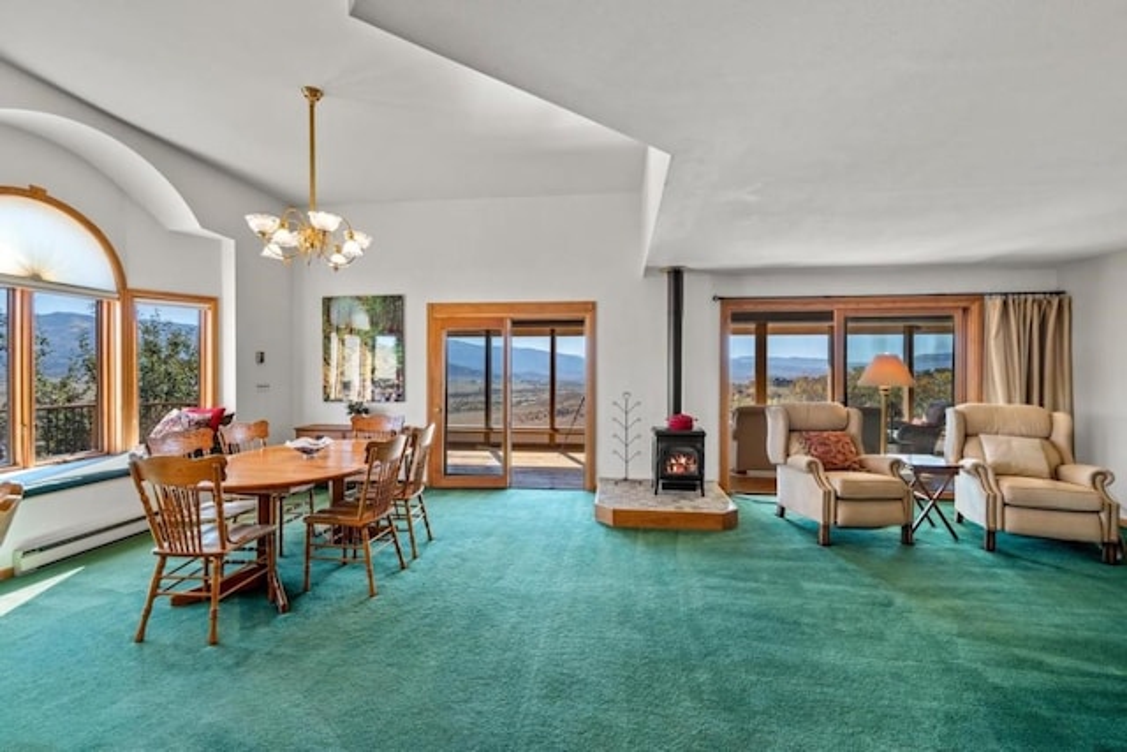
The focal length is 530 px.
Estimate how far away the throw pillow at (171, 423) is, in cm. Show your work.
Endpoints: (148, 436), (189, 424)
Physical span ≈ 35.4 cm
Span in the image = √((189 − 148)² + (436 − 424)²) = 43 px
Depth = focal length × physical span / span in the image = 530 × 35.4 / 43 = 436.3 cm
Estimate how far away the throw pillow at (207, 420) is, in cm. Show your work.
Endpoints: (186, 416), (232, 415)
Physical span ≈ 39.0 cm
Span in the image = √((232 − 186)² + (416 − 415)²) = 46 px
Depth = focal length × physical span / span in the image = 530 × 39.0 / 46 = 449.3 cm
